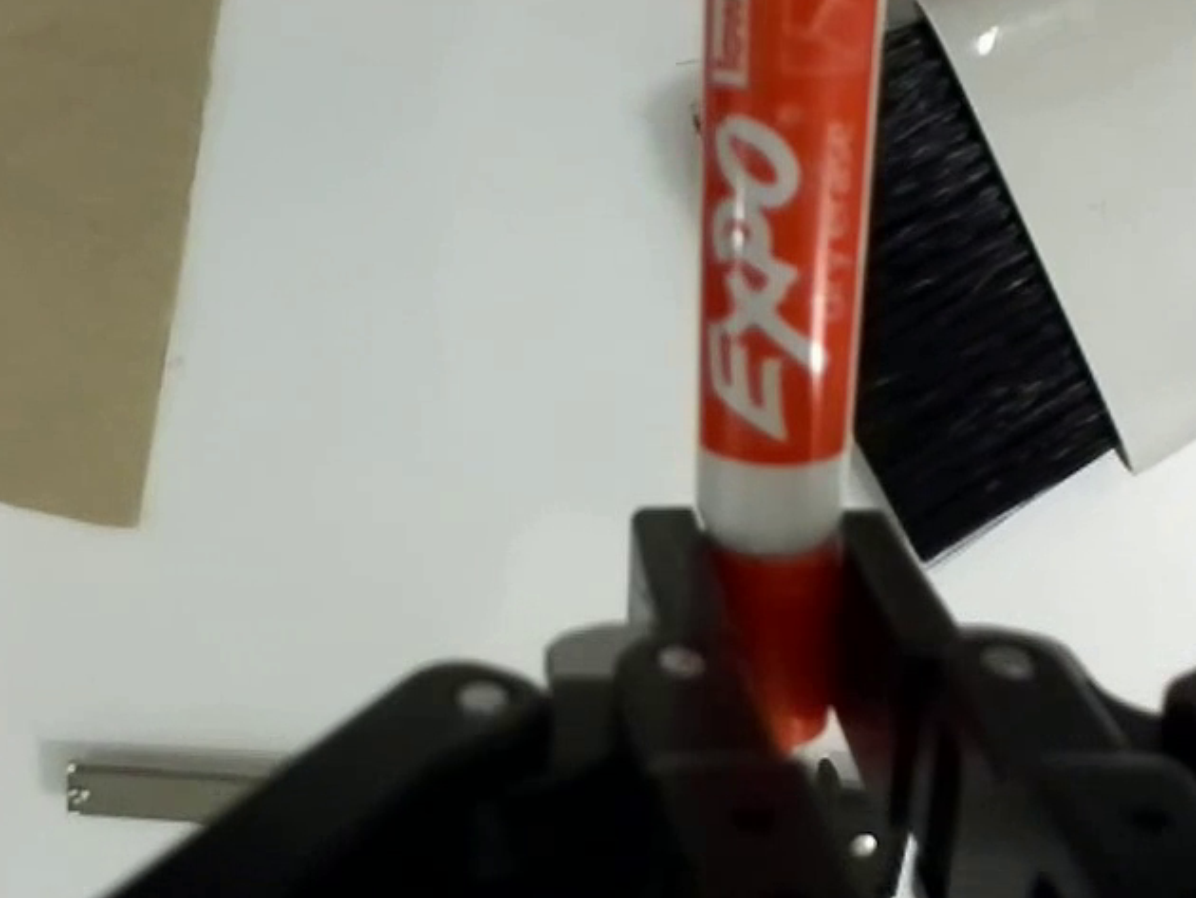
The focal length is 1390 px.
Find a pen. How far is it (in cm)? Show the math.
Position in the image: (800, 196)
Edge pixels: (701, 247), (866, 259)
Span in the image = sqrt((866 - 701)^2 + (259 - 247)^2) = 165 px
True span ≈ 1.7 cm
Distance from the camera = focal length * true span / span in the image = 1390 * 1.7 / 165 = 14.3 cm
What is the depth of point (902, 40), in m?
0.35
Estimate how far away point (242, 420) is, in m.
0.40
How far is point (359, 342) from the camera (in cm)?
38.9
